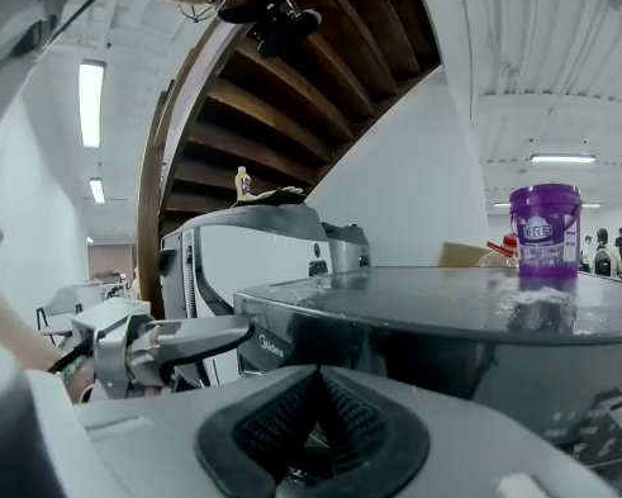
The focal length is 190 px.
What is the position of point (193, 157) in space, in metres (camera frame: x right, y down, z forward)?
(-0.801, -0.638, 1.159)

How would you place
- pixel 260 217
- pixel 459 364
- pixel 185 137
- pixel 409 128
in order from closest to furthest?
pixel 459 364, pixel 260 217, pixel 185 137, pixel 409 128

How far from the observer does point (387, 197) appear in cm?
147.2

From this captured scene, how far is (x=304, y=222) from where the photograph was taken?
2.150ft

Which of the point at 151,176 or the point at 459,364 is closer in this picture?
the point at 459,364

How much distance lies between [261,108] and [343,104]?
67.0 centimetres

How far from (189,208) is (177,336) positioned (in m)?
1.532

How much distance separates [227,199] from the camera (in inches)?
63.02

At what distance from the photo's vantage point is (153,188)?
3.825ft

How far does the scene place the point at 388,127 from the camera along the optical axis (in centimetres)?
144.2

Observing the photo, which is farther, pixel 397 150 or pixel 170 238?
pixel 397 150

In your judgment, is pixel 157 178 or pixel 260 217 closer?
pixel 260 217

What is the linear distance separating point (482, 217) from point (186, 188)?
2204 mm

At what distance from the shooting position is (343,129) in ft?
4.793

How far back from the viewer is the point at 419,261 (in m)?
1.325

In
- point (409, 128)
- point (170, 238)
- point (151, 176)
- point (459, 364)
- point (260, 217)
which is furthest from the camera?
point (409, 128)

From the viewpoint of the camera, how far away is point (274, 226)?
0.542 meters

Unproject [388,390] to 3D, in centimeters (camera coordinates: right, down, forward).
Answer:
(3.4, 6.3, 6.7)

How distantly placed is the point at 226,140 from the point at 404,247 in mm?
1477

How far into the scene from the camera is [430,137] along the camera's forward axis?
1267 millimetres

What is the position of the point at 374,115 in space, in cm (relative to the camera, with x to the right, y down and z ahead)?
(53.2, -117.2, 146.9)

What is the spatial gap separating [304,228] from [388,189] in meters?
1.123

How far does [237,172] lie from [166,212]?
2.032 feet
